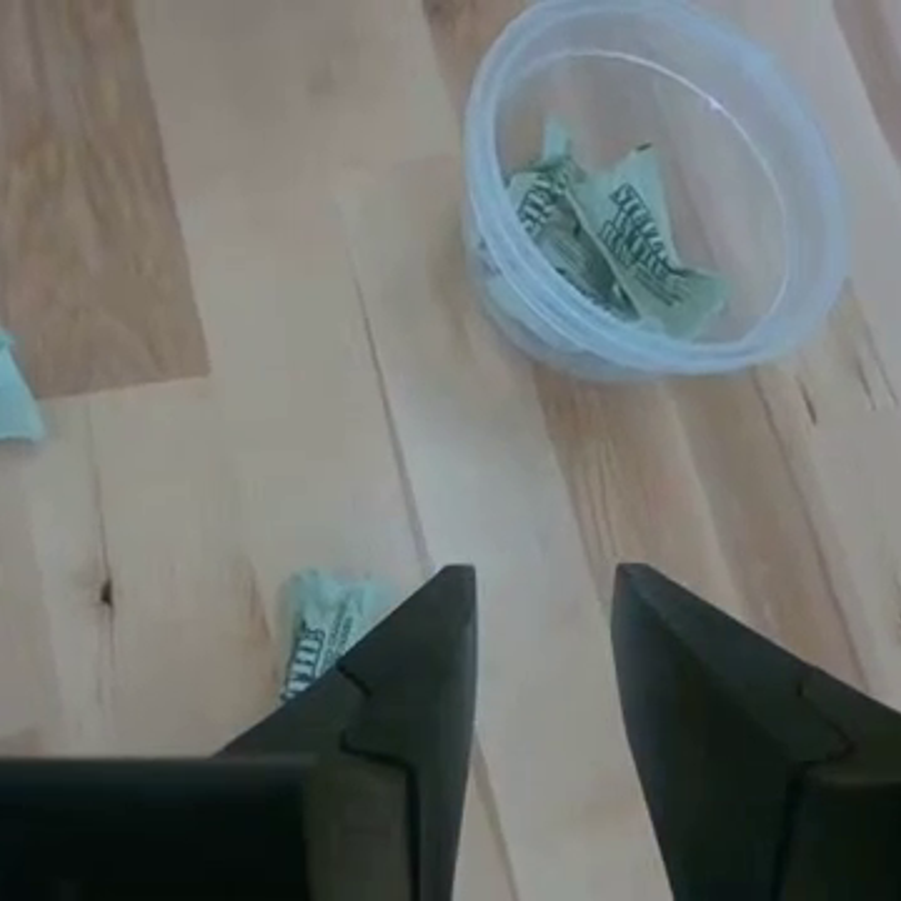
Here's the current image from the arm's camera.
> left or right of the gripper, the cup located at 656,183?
Right.
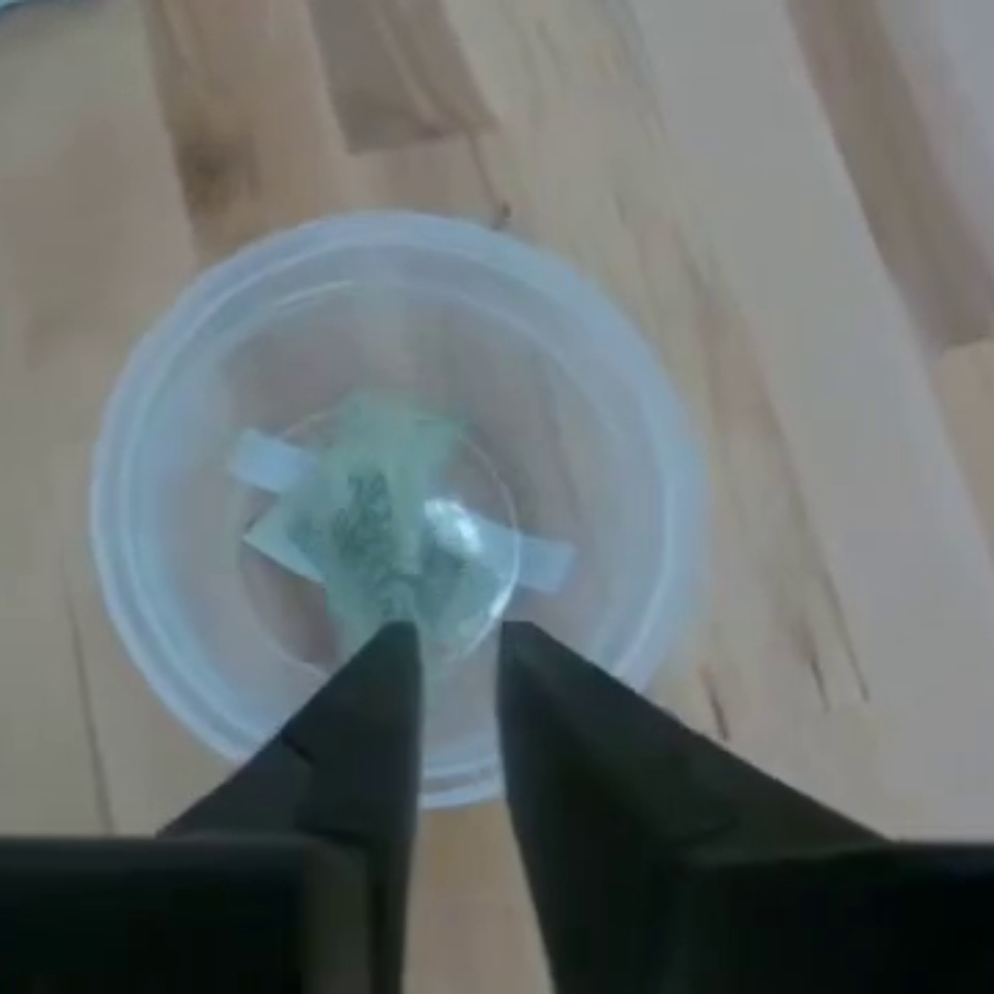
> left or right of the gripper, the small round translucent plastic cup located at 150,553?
Left.
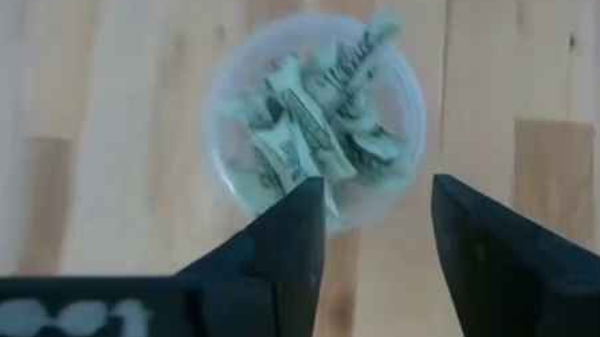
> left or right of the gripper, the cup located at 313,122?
Left.
